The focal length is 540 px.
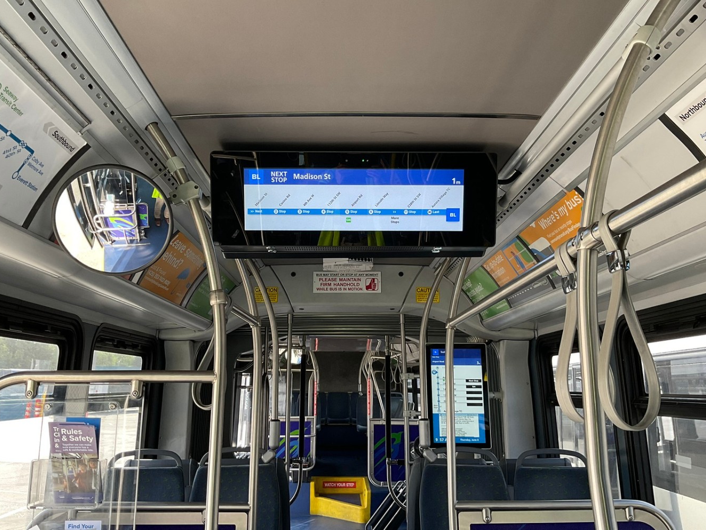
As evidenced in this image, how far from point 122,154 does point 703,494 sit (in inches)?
142

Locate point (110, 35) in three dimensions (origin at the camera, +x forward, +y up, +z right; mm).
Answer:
(1527, 649, -686)

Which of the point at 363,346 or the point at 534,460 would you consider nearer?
the point at 534,460

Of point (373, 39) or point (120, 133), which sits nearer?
point (373, 39)

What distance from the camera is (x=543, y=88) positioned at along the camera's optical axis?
5.98 ft

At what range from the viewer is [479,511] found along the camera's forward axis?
8.51ft

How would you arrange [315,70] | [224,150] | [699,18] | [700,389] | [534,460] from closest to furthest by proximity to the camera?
1. [699,18]
2. [315,70]
3. [224,150]
4. [700,389]
5. [534,460]

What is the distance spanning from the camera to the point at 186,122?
2049mm

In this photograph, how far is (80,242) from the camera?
2.33 m

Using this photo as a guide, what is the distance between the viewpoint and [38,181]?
82.1 inches

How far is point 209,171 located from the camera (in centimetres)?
236

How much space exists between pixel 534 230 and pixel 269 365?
4.74 metres

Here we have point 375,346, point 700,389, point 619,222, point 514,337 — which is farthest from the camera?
point 375,346

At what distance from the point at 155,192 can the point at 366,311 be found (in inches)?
131

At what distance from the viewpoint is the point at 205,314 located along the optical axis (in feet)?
16.6

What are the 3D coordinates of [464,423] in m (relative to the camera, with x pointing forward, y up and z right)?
(6.09, -1.77, 1.25)

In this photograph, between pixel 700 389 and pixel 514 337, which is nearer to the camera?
pixel 700 389

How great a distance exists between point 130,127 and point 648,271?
8.42 ft

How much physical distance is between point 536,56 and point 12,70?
155cm

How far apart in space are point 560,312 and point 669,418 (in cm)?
141

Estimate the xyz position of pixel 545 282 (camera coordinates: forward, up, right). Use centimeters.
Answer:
(400, -13, 141)

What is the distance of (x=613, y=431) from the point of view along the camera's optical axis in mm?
4036

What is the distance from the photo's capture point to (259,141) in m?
2.23
